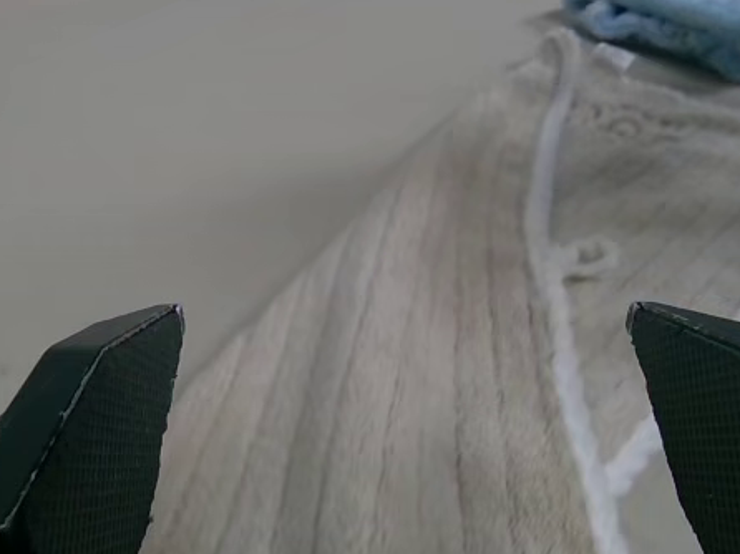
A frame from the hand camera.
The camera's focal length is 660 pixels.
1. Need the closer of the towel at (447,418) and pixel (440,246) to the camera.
The nearer one is the towel at (447,418).
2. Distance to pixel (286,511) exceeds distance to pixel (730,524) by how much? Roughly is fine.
Just about 8 centimeters.
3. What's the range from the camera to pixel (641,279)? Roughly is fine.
Depth: 25 centimeters.
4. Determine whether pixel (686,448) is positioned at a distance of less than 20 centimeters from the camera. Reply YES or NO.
YES
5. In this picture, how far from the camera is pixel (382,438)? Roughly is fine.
Maybe 18 centimeters.
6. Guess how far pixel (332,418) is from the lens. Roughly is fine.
Estimated at 18 centimeters.
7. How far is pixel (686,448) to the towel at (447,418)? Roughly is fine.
About 10 centimeters apart.
